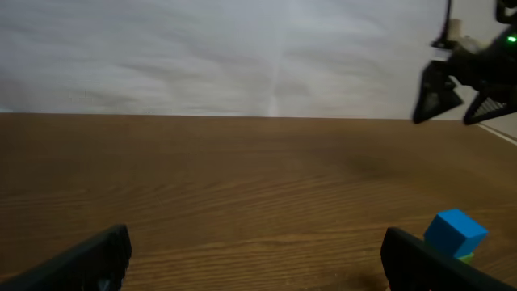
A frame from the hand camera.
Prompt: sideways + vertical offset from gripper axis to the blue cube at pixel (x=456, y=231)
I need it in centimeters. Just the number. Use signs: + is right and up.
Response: (16.8, -9.0)

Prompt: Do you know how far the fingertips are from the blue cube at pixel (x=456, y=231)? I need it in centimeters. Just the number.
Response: 21.9

